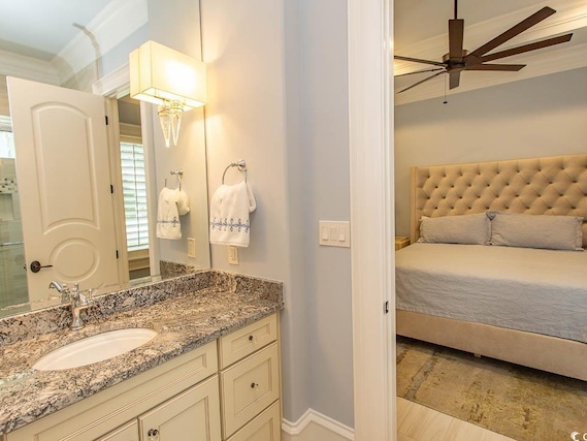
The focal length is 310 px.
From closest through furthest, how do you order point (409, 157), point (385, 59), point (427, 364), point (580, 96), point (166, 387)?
1. point (166, 387)
2. point (385, 59)
3. point (427, 364)
4. point (580, 96)
5. point (409, 157)

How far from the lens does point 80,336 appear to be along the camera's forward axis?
1.09 metres

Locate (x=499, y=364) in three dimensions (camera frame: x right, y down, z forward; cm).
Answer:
(156, 109, 241)

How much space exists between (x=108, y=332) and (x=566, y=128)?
14.4ft

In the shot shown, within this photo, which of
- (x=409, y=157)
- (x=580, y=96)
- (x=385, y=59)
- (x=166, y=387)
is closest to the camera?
(x=166, y=387)

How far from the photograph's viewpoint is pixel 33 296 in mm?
1132

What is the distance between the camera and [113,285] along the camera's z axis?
4.47 feet

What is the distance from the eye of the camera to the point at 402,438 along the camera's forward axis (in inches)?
67.3

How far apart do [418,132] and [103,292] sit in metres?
4.14

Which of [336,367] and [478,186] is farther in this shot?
[478,186]

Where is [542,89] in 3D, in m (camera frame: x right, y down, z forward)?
(2.66, -1.41, 3.42)

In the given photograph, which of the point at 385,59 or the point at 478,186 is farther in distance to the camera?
the point at 478,186

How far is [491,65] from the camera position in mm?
2590

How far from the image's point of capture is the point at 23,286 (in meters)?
1.11

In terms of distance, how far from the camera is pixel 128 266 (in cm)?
145

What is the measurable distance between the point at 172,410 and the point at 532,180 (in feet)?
13.3

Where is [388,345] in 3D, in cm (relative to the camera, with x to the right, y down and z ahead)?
(40, 53, 133)

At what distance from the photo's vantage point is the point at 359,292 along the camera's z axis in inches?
52.8

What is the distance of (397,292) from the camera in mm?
2719

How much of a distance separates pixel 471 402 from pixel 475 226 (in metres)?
2.13

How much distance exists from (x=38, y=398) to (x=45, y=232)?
0.70 meters

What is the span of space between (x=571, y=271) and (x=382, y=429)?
77.0 inches
